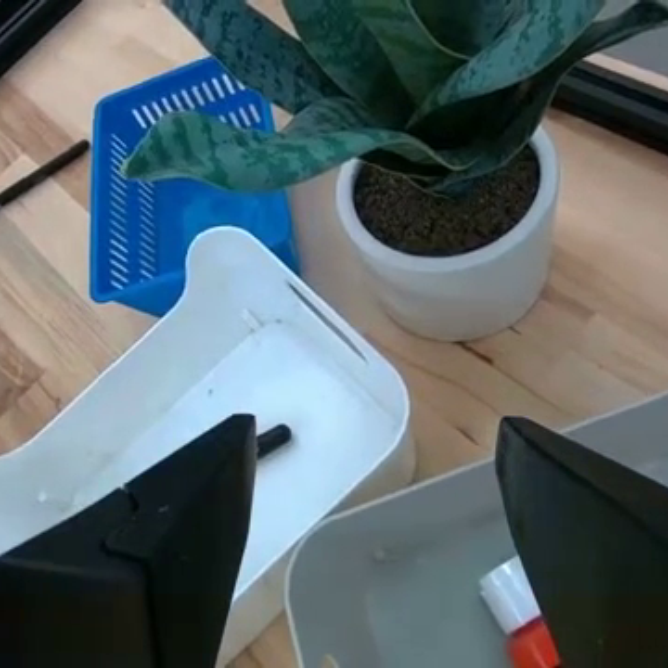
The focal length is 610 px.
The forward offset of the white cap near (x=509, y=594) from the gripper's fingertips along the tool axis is 3.3 inches.
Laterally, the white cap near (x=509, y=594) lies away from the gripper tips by 2.4 inches to the right.
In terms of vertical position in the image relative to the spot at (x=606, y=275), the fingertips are further down.
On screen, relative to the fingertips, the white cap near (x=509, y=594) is lower.
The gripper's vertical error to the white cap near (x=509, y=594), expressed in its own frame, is 4.5 inches down.
